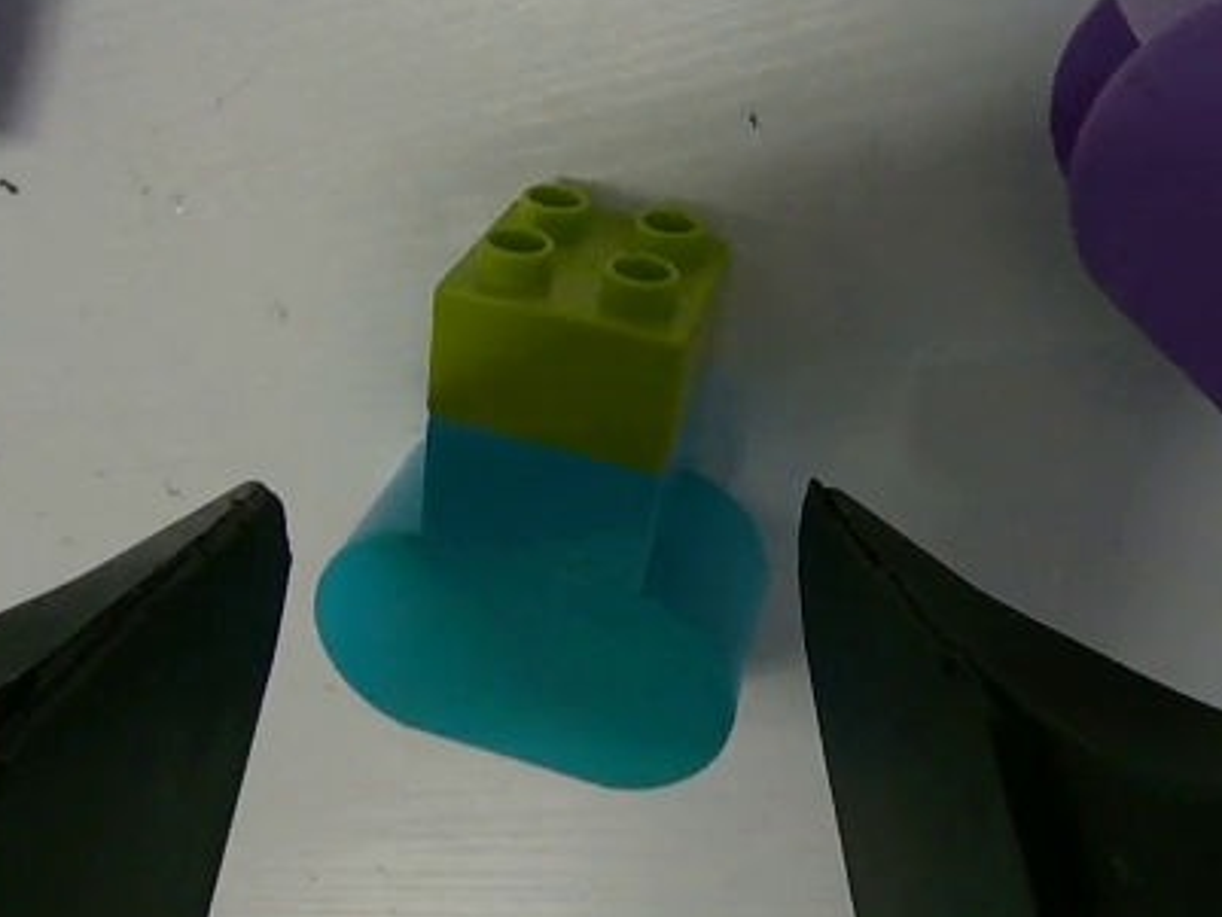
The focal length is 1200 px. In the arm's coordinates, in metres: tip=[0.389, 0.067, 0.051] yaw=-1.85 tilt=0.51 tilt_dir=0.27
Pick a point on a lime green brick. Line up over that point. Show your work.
Lime green brick: at (574, 318)
Going straight down, the gripper lands at: (554, 494)
Gap right in the image ≈ 0.002 m
Gap up in the image ≈ 0.025 m
Image right, in the arm's axes = (cos(yaw), sin(yaw)) = (cos(-1.85), sin(-1.85)) = (-0.276, -0.961)
Image up, in the arm's axes = (-sin(yaw), cos(yaw)) = (0.961, -0.276)
Move = gap right · image right + gap up · image up = 0.002 · (-0.276, -0.961) + 0.025 · (0.961, -0.276) = (0.023, -0.009) m
New position = tip + move = (0.389, 0.067) + (0.023, -0.009) = (0.412, 0.058) m
Distance to move = √(0.023² + (-0.009)²) = 0.025 m
Lined up to begin with (within 0.02 m)? 0.025 ≥ 0.02, so no
